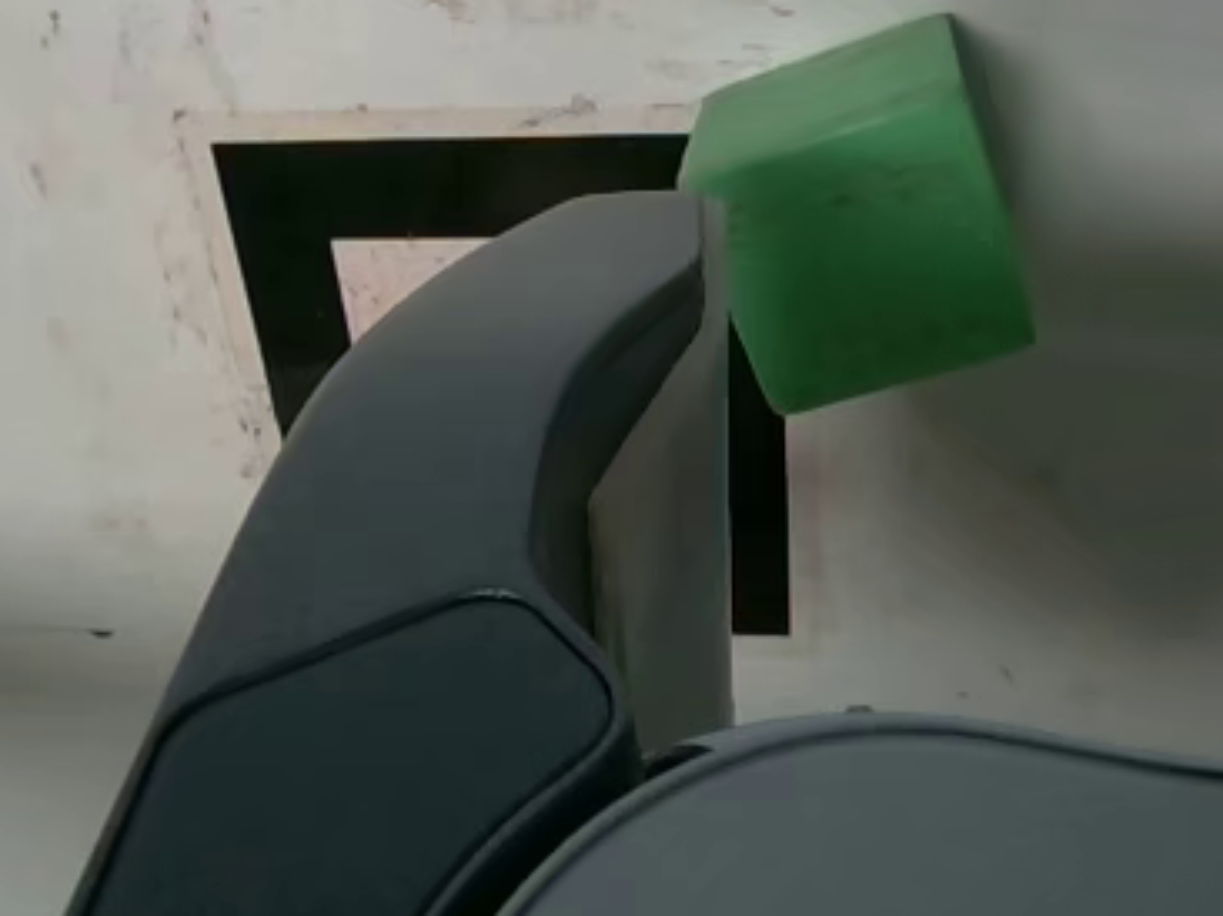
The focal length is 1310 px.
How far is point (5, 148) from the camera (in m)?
0.23
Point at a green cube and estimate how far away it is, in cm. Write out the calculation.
Location: (870, 239)
Edge pixels: (805, 63), (896, 381)
Span in the image = √((896 - 805)² + (381 - 63)²) = 331 px
True span ≈ 5.0 cm
Depth = focal length × true span / span in the image = 1310 × 5.0 / 331 = 19.8 cm
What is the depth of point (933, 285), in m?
0.18
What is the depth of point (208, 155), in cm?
22.6
